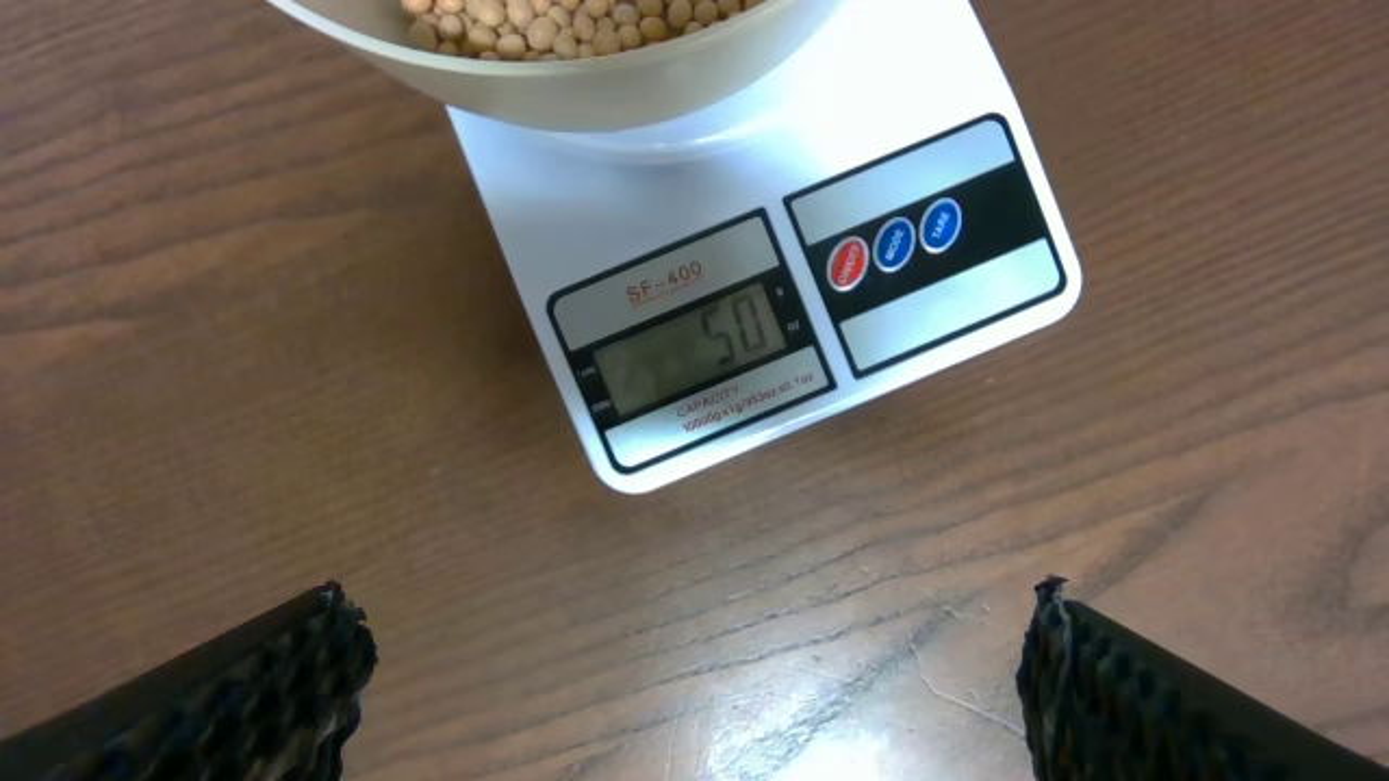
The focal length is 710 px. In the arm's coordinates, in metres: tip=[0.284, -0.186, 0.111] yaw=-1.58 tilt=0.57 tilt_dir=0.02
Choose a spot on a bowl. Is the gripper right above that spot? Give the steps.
Bowl: at (623, 90)
Spot straight below the gripper: (703, 546)
Error right in the image ≈ -0.014 m
Error up in the image ≈ 0.093 m
Image right, in the arm's axes = (cos(yaw), sin(yaw)) = (cos(-1.58), sin(-1.58)) = (-0.009, -1.000)
Image up, in the arm's axes = (-sin(yaw), cos(yaw)) = (1.000, -0.009)
Move = error right × image right + error up × image up = -0.014 × (-0.009, -1.000) + 0.093 × (1.000, -0.009) = (0.093, 0.013) m
Goal = tip + move = (0.284, -0.186) + (0.093, 0.013) = (0.377, -0.173) m
Length of the move = √(0.093² + 0.013²) = 0.094 m
Lined up (within 0.02 m)? 0.094 ≥ 0.02, so no
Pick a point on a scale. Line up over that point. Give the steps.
Scale: at (784, 248)
Spot straight below the gripper: (703, 546)
Error right in the image ≈ 0.022 m
Error up in the image ≈ 0.085 m
Image right, in the arm's axes = (cos(yaw), sin(yaw)) = (cos(-1.58), sin(-1.58)) = (-0.009, -1.000)
Image up, in the arm's axes = (-sin(yaw), cos(yaw)) = (1.000, -0.009)
Move = error right × image right + error up × image up = 0.022 × (-0.009, -1.000) + 0.085 × (1.000, -0.009) = (0.085, -0.023) m
Goal = tip + move = (0.284, -0.186) + (0.085, -0.023) = (0.369, -0.209) m
Length of the move = √(0.085² + (-0.023)²) = 0.088 m
Lined up already (within 0.02 m)? 0.088 ≥ 0.02, so no
